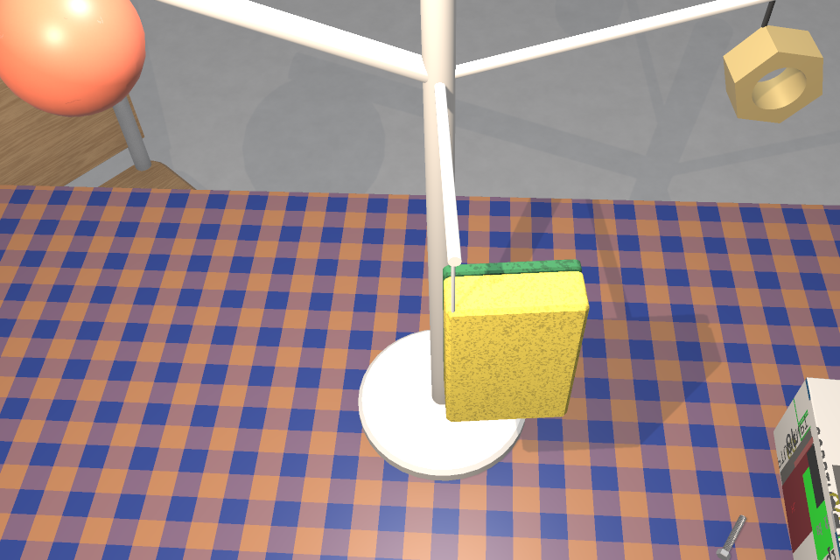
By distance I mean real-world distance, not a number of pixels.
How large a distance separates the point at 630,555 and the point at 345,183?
1635 mm

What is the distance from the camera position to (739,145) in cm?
216.3

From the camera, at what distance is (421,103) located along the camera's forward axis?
7.537 feet

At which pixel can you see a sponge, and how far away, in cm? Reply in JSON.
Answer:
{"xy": [512, 339], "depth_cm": 37.7}

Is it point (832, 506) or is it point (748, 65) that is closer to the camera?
point (748, 65)

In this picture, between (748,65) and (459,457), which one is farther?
(459,457)

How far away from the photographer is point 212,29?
8.308 ft

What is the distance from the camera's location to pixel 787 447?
1.949 ft

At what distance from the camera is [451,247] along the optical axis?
32.6 centimetres

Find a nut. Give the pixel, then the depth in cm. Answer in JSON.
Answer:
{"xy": [766, 59], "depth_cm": 38.1}

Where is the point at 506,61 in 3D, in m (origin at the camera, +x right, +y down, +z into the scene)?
(0.040, -0.102, 0.398)

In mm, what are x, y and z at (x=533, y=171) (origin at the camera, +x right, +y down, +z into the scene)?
(282, -269, 2124)

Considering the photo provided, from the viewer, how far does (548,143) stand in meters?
2.186

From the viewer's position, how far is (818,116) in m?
2.223

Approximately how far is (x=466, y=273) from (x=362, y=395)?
0.934ft

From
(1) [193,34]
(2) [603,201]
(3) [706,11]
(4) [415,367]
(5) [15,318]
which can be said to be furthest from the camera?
(1) [193,34]

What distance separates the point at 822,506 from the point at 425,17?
384 millimetres

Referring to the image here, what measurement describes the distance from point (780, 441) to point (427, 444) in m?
0.251

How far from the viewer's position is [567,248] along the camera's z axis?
741mm
